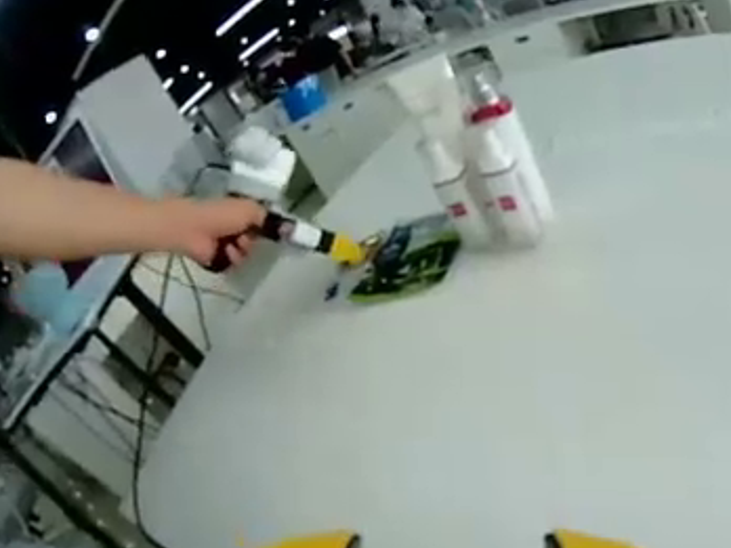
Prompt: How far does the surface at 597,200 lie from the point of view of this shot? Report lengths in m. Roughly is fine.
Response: About 0.38 meters from the camera.

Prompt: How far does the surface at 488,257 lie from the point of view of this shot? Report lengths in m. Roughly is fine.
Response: About 0.40 meters from the camera.

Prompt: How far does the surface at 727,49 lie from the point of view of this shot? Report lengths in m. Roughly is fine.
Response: About 0.57 meters from the camera.

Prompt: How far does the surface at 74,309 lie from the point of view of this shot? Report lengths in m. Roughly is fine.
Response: About 0.47 meters from the camera.

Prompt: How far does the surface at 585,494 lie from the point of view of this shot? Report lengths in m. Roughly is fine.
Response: About 0.18 meters from the camera.

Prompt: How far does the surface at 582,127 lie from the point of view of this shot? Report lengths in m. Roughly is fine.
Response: About 0.54 meters from the camera.

